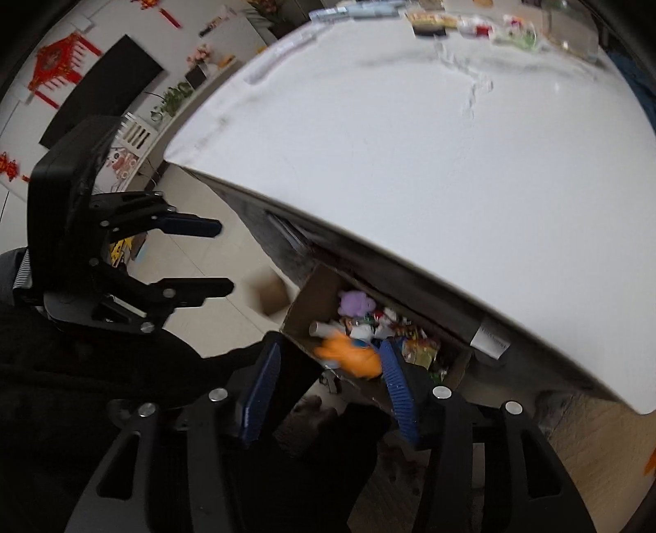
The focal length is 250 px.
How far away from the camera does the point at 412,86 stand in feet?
0.591

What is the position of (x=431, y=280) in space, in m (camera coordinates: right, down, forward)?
(0.059, -0.002, 0.138)

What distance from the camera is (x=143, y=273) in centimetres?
154.5

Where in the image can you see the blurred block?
[271, 295]

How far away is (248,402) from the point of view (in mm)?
74

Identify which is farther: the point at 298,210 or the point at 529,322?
the point at 298,210

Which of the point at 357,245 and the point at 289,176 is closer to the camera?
the point at 357,245

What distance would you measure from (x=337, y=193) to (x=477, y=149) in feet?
0.365

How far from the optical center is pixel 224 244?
1245 mm

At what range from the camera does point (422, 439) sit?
0.209 feet

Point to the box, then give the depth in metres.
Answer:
[312, 299], 0.606 metres

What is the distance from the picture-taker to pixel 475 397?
2.090 feet

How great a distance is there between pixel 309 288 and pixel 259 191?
0.384m

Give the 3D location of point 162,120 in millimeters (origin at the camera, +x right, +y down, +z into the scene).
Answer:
(-1539, -1503, 1550)

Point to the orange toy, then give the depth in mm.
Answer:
(351, 357), 607 mm

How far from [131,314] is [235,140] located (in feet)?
0.792

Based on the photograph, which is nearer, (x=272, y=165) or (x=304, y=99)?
(x=272, y=165)

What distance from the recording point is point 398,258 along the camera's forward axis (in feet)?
0.472

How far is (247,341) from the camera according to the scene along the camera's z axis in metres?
1.034

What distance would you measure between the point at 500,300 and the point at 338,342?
1.786 ft
